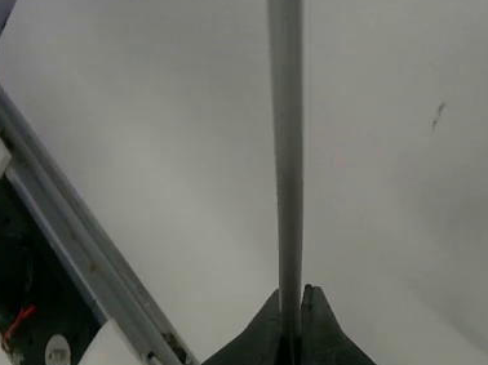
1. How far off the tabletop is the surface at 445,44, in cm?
0.0
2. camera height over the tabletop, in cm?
21.4
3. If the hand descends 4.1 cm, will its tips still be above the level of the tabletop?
yes
